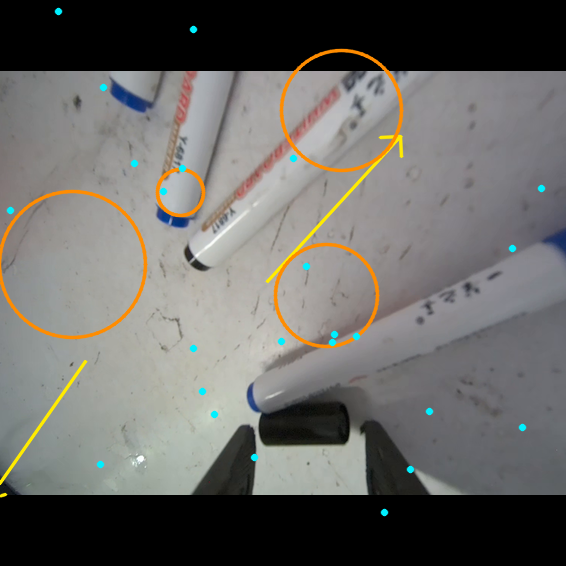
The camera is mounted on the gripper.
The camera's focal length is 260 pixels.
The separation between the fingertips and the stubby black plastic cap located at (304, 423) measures 0.5 cm.
